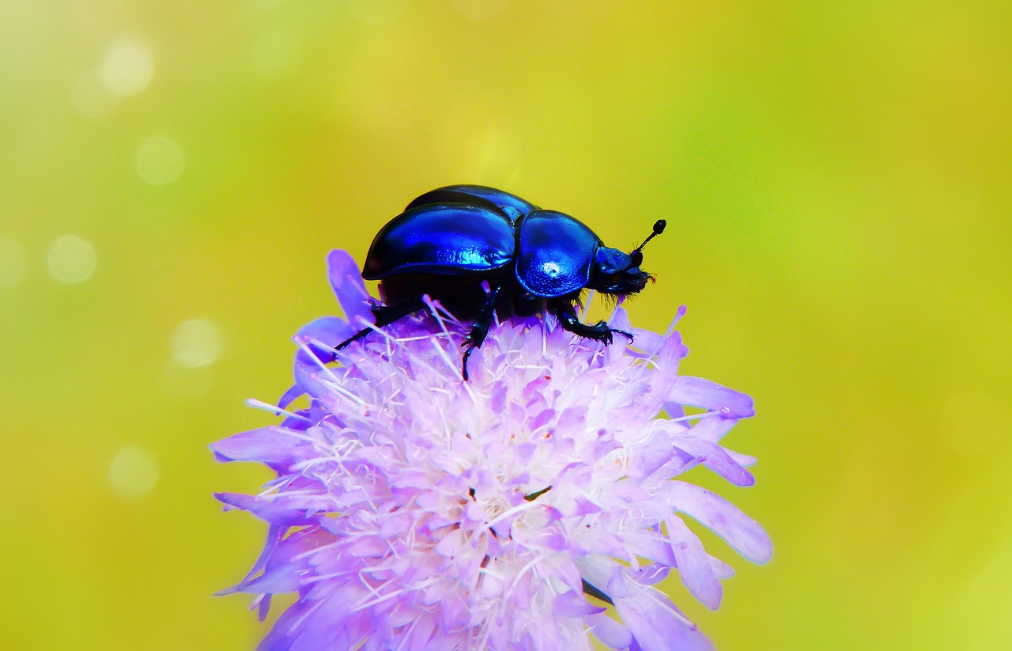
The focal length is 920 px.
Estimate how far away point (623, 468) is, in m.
0.049
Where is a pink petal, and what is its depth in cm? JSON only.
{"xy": [721, 518], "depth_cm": 5.1}
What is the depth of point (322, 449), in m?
0.050
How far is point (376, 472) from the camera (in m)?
0.048
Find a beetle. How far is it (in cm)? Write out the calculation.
Location: (496, 261)
Opposite edges: (365, 259), (651, 277)
Size in the image = √((651 - 365)² + (277 - 259)²) = 287 px
True size ≈ 1.6 cm
Distance from the camera = focal length · true size / size in the image = 920 · 1.6 / 287 = 5.1 cm
